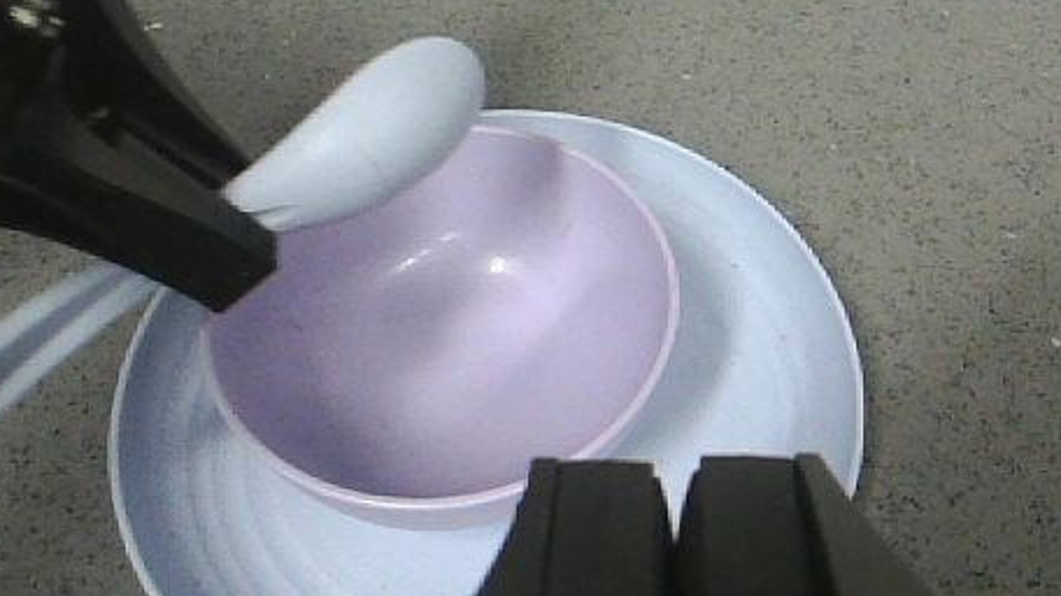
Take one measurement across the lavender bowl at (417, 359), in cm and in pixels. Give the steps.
Physical size ≈ 12.9 cm
Opposite edges: (259, 448), (657, 225)
Size in pixels = √((657 - 259)² + (448 - 225)²) = 456 px
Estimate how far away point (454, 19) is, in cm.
49.8
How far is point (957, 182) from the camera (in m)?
0.455
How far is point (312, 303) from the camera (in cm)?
36.3
